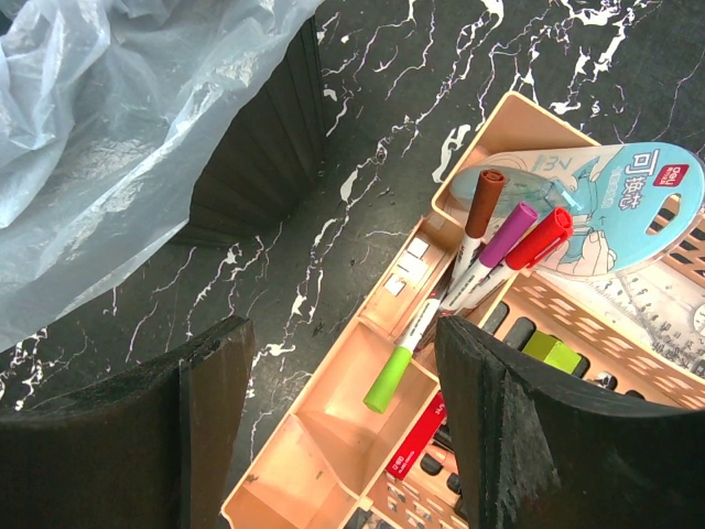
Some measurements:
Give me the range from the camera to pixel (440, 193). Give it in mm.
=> 252
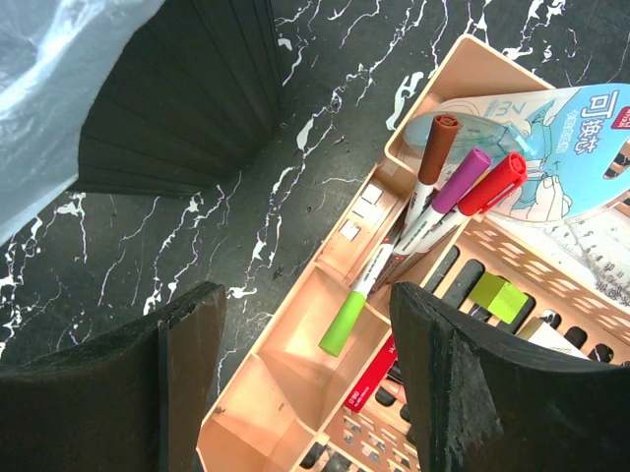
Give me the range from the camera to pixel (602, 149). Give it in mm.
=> 176
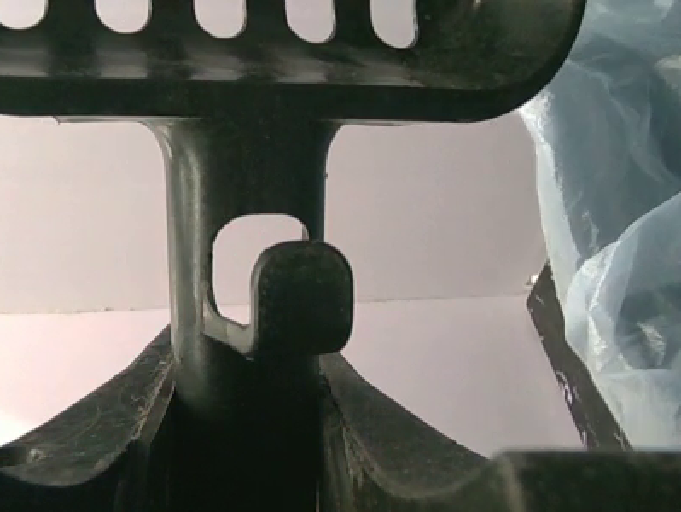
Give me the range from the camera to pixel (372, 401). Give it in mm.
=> 96
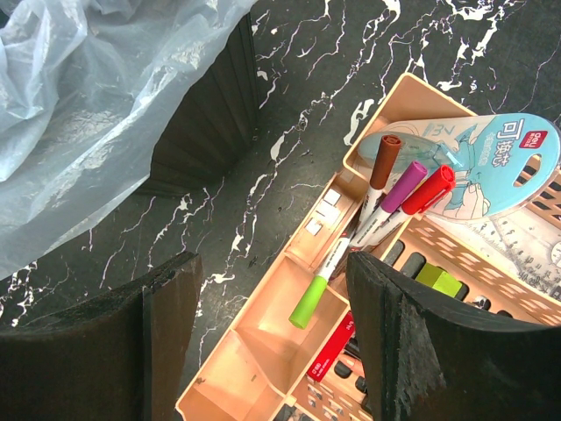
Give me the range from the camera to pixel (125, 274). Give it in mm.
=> 346
